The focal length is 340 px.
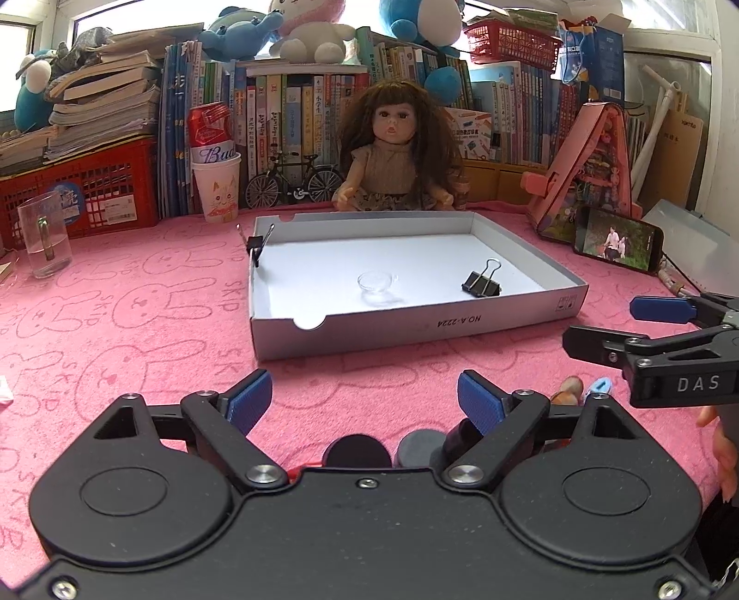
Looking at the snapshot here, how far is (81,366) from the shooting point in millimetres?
193

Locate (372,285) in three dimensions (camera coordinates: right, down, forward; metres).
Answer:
(0.004, -0.005, 0.322)

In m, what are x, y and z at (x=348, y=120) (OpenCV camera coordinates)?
(-0.030, -0.262, 0.483)

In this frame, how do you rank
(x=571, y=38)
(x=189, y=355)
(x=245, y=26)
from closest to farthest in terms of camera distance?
(x=189, y=355), (x=245, y=26), (x=571, y=38)

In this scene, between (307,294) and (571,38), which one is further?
(571,38)

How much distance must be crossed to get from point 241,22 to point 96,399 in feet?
1.994

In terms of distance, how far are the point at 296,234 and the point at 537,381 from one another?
1.040ft

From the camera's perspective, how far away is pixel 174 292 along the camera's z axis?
0.973 feet

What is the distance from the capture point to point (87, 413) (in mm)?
157

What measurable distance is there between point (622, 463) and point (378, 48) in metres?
0.686

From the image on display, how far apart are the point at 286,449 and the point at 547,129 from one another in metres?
0.805

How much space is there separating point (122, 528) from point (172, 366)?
20.0 cm

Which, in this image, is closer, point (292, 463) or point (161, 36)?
point (292, 463)

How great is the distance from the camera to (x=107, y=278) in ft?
1.029

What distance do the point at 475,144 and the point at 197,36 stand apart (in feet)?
1.808

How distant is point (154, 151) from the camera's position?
1.488 ft

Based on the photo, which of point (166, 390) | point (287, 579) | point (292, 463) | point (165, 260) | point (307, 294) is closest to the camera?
point (287, 579)

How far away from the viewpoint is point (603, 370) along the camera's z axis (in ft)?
0.753

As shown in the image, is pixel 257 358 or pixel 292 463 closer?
pixel 292 463

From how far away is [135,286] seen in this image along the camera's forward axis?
0.991 ft

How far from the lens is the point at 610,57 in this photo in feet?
1.736

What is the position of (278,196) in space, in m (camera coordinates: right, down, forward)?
(-0.147, -0.156, 0.543)

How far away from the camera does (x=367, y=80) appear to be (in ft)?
1.693
